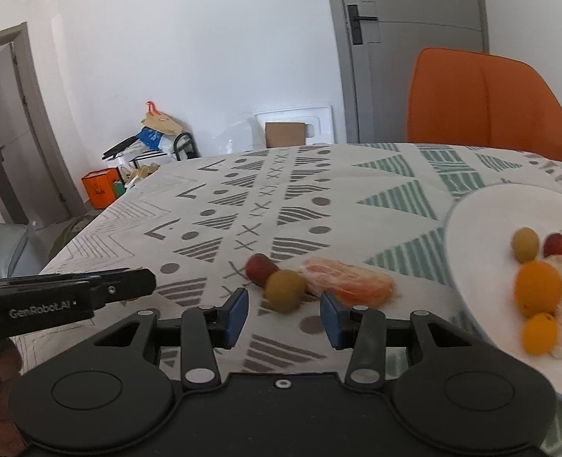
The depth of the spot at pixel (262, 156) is 0.42m.
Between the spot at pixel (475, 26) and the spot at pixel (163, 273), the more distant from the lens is the spot at pixel (475, 26).
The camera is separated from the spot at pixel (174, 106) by 1.63m.
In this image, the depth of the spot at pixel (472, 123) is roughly 0.50m.
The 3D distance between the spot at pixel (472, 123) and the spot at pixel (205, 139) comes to 1.59m.
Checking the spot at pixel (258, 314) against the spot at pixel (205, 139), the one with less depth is the spot at pixel (258, 314).
